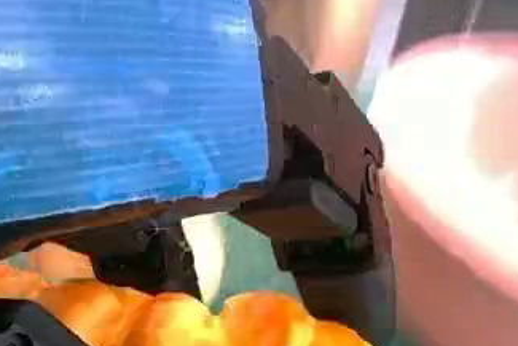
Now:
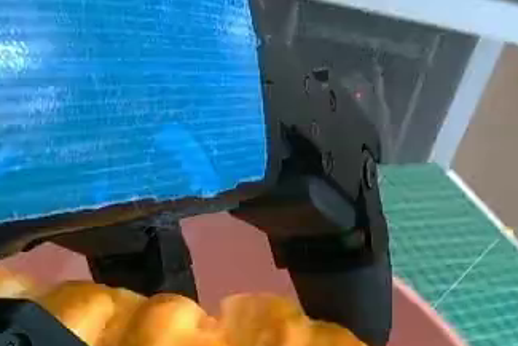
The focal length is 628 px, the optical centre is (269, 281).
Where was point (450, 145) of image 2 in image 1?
out of view
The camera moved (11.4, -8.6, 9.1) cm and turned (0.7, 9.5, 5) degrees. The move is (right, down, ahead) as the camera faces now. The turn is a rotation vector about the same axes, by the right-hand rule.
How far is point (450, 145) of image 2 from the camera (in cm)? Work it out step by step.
In image 1: out of view, so can't triangulate
Depth ≈ 134.9 cm
